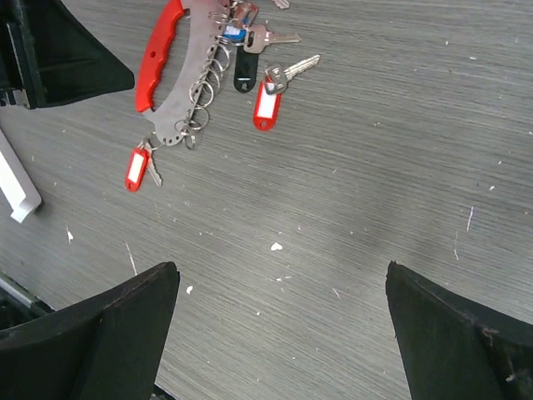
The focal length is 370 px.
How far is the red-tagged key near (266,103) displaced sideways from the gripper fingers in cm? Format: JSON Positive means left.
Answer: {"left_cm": 1.4}
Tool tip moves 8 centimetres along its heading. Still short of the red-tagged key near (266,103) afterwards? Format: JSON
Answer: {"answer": true}
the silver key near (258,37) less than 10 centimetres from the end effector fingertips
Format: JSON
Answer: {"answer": false}
